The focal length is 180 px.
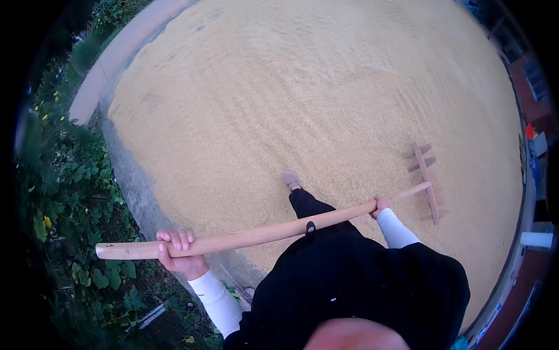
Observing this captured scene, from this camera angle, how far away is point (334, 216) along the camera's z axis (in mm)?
450

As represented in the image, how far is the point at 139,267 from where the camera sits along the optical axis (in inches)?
55.41

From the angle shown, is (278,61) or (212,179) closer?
(212,179)

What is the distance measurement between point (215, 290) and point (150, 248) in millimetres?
148

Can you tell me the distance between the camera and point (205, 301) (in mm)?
277

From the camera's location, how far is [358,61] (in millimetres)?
1390

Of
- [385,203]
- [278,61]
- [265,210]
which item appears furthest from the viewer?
[278,61]

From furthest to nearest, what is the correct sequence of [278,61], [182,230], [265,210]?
[278,61] > [265,210] > [182,230]

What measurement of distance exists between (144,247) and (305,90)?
58.92 inches

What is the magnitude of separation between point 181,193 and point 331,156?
4.079 feet

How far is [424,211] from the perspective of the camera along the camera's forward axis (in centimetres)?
119.5

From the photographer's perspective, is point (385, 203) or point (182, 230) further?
point (385, 203)

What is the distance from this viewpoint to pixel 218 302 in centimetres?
28.5

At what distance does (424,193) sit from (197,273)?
1.676 metres

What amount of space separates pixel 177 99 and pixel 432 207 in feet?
8.378

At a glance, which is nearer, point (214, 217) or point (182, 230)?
point (182, 230)

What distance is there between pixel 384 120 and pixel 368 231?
929 millimetres

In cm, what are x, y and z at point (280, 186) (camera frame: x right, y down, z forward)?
(-5.0, 5.8, 127.1)

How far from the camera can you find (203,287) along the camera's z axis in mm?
275

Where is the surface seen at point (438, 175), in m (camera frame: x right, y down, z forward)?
(1.377, -0.029, 1.200)

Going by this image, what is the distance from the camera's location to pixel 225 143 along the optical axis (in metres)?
1.343

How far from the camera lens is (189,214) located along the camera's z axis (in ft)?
4.197

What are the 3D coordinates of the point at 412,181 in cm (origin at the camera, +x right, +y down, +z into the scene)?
(102.6, 2.5, 120.9)
